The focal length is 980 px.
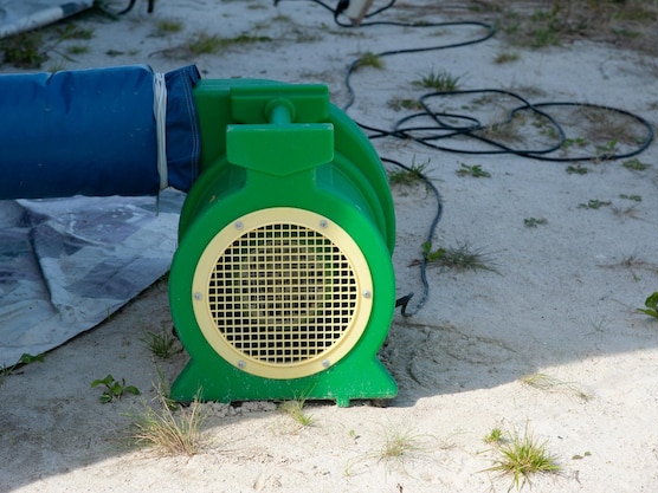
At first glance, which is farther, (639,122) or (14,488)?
(639,122)

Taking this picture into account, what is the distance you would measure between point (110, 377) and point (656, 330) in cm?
149

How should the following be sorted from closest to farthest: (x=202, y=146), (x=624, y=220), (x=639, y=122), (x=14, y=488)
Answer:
(x=14, y=488), (x=202, y=146), (x=624, y=220), (x=639, y=122)

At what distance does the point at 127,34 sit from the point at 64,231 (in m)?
2.71

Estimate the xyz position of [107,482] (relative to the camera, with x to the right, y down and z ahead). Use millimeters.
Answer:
(-469, 501, 2069)

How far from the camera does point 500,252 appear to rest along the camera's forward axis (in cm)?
323

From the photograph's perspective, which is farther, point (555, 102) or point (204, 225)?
point (555, 102)

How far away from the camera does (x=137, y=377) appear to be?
248 centimetres

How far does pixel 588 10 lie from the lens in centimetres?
634

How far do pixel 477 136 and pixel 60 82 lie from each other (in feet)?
7.43

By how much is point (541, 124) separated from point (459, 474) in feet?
8.60

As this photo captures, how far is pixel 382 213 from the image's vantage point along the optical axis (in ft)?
8.33

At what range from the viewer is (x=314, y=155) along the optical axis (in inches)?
84.4

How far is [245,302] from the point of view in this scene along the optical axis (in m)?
2.26

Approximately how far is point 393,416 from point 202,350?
476 mm

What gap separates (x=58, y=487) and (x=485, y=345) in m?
1.18

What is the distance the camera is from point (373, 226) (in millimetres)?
2205

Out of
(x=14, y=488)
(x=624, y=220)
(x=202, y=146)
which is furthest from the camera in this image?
(x=624, y=220)

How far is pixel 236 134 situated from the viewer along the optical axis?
2.11 metres

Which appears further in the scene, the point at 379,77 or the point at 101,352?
the point at 379,77

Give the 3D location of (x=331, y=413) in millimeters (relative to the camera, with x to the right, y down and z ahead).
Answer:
(7, 399, 2346)

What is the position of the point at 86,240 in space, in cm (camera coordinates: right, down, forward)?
(-79, -2, 320)

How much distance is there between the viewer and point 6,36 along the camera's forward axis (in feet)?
17.5
